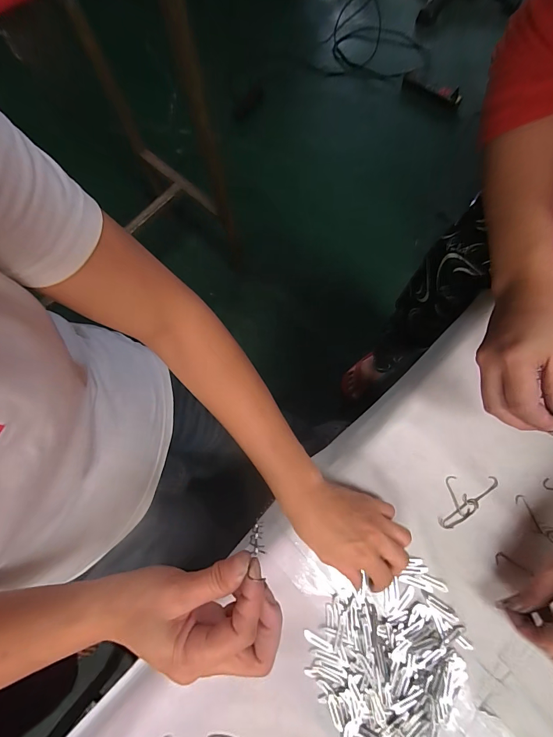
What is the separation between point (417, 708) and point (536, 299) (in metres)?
0.39

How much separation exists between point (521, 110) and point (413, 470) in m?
0.35

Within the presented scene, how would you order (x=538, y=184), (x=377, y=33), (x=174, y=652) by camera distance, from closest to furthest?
(x=174, y=652) < (x=538, y=184) < (x=377, y=33)

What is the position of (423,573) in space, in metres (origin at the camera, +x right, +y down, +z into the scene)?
(0.153, 0.213, 0.348)

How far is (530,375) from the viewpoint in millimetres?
253

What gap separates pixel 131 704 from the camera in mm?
328

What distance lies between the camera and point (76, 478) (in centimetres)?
30.4

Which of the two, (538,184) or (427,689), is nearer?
(538,184)

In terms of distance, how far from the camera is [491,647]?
0.33 m

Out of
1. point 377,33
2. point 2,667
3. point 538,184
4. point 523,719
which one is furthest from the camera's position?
point 377,33

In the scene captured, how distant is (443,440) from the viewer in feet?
1.24

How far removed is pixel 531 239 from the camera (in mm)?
283

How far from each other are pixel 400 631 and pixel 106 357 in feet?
1.40

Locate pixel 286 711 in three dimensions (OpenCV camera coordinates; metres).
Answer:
(0.009, 0.335, 0.327)

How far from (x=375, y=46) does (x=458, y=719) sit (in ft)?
7.64

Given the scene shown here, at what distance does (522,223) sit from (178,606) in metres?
0.40

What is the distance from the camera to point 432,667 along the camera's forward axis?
32.6cm

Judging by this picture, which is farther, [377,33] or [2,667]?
[377,33]

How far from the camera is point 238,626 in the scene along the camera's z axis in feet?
0.67

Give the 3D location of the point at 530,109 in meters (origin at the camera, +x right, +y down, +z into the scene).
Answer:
(0.215, -0.219, 0.283)

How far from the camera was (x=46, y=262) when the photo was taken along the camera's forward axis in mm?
198

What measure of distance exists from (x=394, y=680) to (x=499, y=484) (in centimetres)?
22.2

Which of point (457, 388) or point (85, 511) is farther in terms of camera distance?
point (457, 388)
